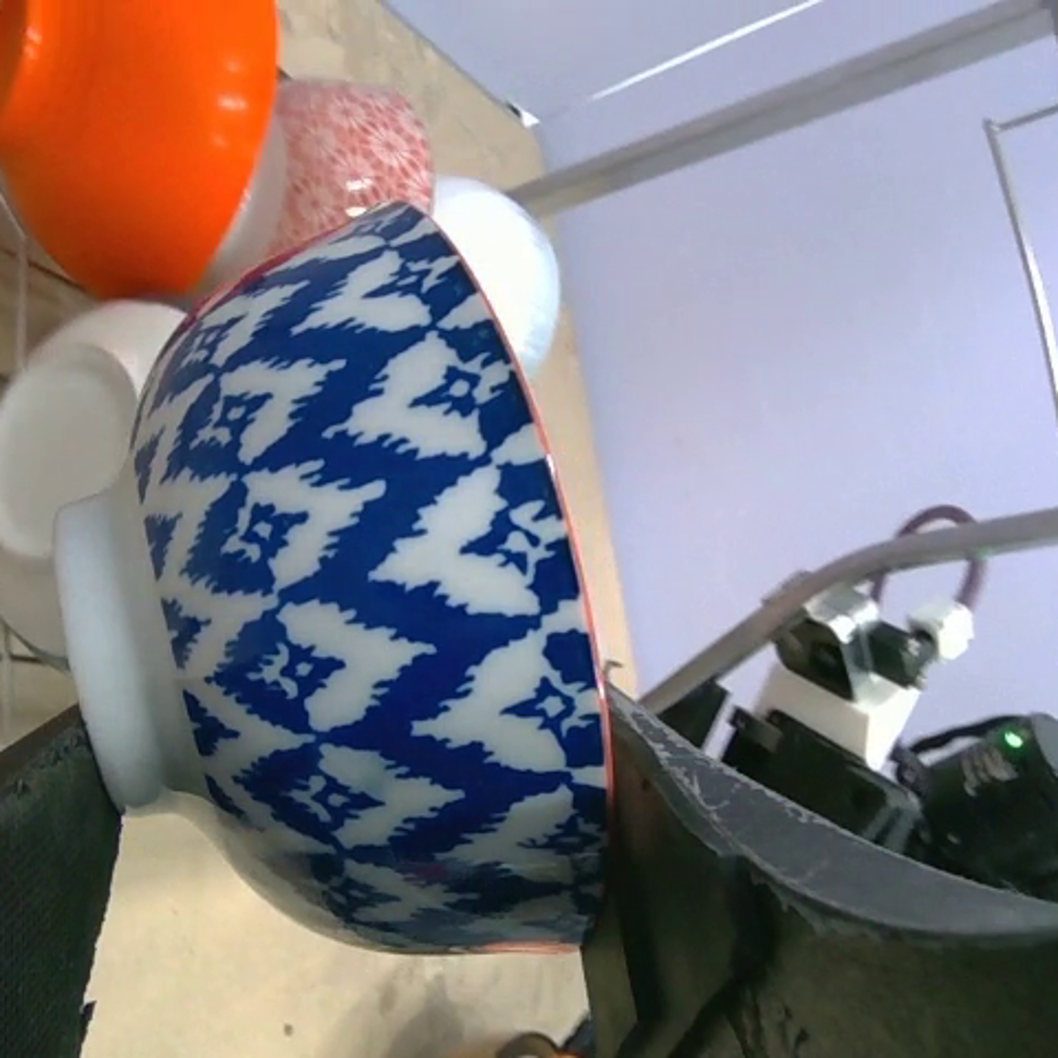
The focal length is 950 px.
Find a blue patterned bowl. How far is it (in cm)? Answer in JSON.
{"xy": [382, 662], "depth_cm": 9.8}
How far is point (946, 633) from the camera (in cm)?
38.0
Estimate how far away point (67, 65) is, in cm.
24.8
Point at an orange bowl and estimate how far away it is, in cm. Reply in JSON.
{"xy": [122, 87], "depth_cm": 24.8}
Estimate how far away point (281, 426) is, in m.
0.104
